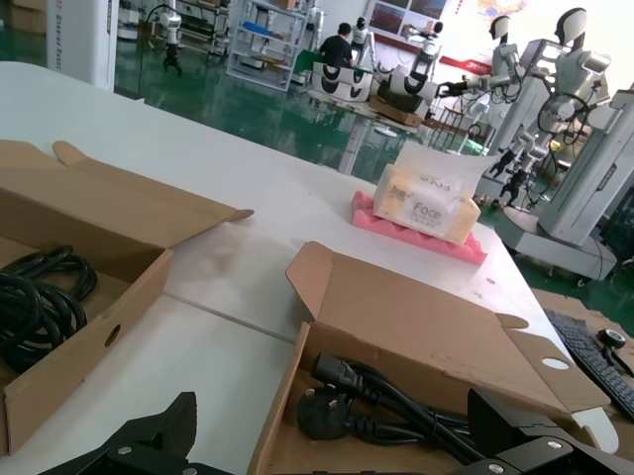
Input: Would the plug at x=322, y=408 be too wide for fingers opened to 5.4 cm? Reply YES or NO.
Output: NO
Input: In the picture, is the plug at x=322, y=408 further left or further right than the keyboard at x=581, y=345?
Output: left
Input: The keyboard at x=581, y=345 doesn't move. Which way, right or left, does the box at x=122, y=220 need to travel in the image to reach it?
Output: right
